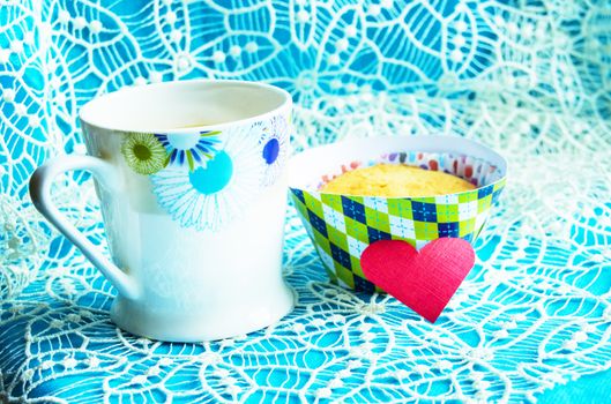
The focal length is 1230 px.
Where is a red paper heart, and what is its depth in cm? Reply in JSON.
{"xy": [419, 271], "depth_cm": 51.8}
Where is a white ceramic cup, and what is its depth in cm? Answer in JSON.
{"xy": [185, 204], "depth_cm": 48.1}
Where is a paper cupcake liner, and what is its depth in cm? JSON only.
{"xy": [393, 215], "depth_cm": 52.2}
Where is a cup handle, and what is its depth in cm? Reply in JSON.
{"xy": [69, 229], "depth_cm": 48.3}
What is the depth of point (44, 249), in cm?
60.7
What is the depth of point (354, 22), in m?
0.687
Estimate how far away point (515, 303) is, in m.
0.539
